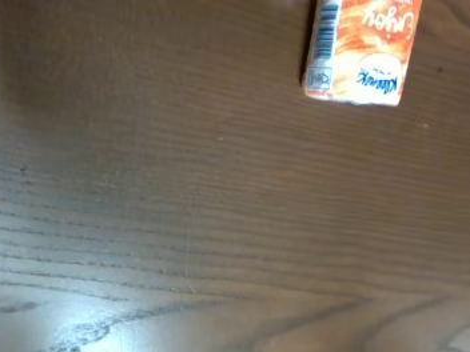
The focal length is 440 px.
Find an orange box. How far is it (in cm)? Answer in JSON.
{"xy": [365, 28], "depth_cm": 22.0}
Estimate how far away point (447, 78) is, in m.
0.29
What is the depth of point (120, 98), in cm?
21.6
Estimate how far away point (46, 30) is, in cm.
19.4
